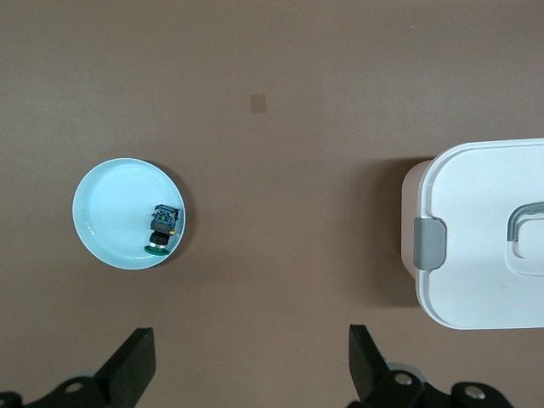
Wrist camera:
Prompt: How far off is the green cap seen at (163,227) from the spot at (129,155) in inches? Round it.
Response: 5 inches

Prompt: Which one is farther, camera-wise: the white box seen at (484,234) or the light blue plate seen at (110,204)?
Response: the light blue plate

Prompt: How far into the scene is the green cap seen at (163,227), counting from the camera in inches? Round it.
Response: 21 inches

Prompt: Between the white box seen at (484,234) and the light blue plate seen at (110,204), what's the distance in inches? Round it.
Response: 22 inches

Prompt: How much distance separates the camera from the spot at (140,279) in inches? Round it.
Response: 23 inches

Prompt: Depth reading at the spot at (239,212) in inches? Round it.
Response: 22 inches

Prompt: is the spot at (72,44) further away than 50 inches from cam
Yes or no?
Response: no

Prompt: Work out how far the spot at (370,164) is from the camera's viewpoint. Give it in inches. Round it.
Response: 21 inches

